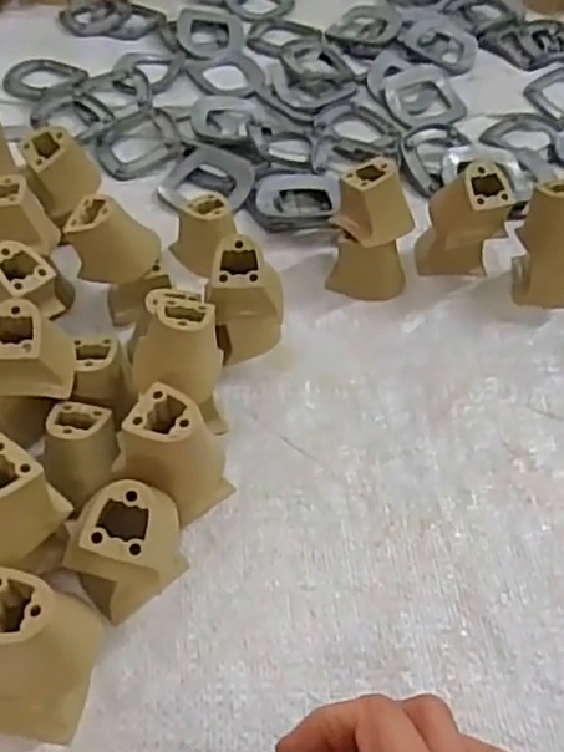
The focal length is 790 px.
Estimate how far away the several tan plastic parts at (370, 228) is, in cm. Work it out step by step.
Endpoints: (384, 158), (360, 300)
Real size ~ 8.7 cm
Size in the image = sqrt((384 - 360)**2 + (300 - 158)**2) = 144 px
Distance = focal length * real size / size in the image = 790 * 8.7 / 144 = 47.7 cm
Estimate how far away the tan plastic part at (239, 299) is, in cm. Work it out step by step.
Endpoints: (227, 236), (261, 354)
Real size ~ 6.8 cm
Size in the image = sqrt((261 - 227)**2 + (354 - 236)**2) = 123 px
Distance = focal length * real size / size in the image = 790 * 6.8 / 123 = 43.7 cm
